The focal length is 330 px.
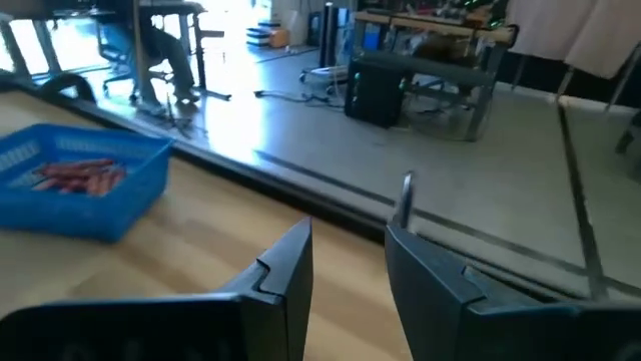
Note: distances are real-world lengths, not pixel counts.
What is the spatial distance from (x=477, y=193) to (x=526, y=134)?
145.1 cm

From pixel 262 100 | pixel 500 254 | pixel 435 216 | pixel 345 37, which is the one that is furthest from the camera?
pixel 345 37

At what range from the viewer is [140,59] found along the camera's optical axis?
8.414ft

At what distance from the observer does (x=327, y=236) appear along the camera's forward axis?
31.5 cm

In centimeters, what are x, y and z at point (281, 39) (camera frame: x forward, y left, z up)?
(565.5, 77.2, 246.5)

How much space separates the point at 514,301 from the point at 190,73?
3.49 m

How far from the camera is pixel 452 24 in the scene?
257.3 cm

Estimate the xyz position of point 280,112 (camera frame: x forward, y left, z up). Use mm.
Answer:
(3044, 423, 637)

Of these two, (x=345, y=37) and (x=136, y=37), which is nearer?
(x=136, y=37)

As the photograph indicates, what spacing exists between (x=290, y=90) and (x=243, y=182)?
3402 millimetres

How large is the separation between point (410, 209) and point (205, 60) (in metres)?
3.90

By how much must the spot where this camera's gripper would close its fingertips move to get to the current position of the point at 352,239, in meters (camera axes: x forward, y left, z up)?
(0.204, -0.014, -0.037)

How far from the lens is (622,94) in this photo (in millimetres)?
3923

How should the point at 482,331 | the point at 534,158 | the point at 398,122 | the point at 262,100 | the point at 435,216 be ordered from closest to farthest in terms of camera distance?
1. the point at 482,331
2. the point at 435,216
3. the point at 534,158
4. the point at 398,122
5. the point at 262,100

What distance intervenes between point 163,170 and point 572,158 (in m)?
3.27

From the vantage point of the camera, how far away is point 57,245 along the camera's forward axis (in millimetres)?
275

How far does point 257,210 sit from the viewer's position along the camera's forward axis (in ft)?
1.12

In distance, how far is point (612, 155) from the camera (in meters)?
2.82

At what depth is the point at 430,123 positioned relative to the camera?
3.10m

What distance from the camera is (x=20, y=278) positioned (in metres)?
0.24

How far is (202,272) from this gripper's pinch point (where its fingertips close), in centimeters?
19.9

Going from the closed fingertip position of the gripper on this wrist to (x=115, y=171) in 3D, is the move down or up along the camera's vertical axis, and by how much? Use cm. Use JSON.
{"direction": "up", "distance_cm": 2.8}

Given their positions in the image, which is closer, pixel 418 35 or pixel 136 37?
pixel 136 37

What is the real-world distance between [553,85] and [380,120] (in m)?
2.89

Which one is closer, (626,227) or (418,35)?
(626,227)

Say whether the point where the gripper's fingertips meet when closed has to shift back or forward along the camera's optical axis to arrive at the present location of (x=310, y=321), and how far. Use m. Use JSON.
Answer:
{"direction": "forward", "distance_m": 0.126}

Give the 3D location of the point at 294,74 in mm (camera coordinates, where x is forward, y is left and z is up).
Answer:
(4177, 401, 1365)
